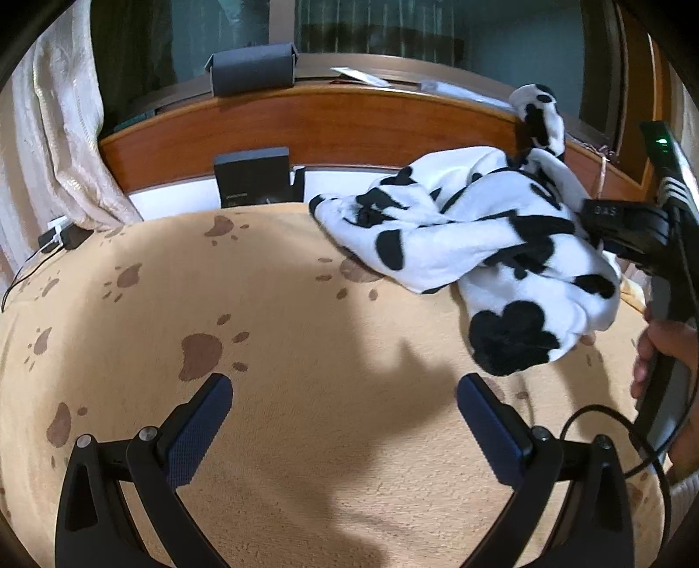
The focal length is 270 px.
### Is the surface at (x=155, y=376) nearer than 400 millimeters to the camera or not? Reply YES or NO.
YES.

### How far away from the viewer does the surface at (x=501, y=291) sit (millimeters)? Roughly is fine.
179 millimeters.

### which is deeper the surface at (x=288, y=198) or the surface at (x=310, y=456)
The surface at (x=288, y=198).

